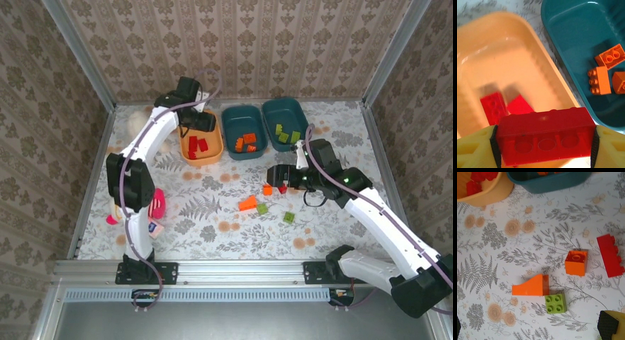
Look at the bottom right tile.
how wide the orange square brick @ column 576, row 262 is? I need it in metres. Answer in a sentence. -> The physical width of the orange square brick @ column 576, row 262 comes out to 0.033 m.
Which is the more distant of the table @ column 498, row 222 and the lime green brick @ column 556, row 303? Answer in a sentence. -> Of the table @ column 498, row 222 and the lime green brick @ column 556, row 303, the one sitting further away is the table.
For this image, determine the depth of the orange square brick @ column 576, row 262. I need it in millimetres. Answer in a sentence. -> Looking through the camera, the orange square brick @ column 576, row 262 is about 251 mm away.
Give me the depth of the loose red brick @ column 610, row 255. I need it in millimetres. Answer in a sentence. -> The loose red brick @ column 610, row 255 sits 229 mm from the camera.
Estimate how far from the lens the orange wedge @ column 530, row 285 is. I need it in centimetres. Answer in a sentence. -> The depth of the orange wedge @ column 530, row 285 is 28.3 cm.
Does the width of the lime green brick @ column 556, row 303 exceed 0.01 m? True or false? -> true
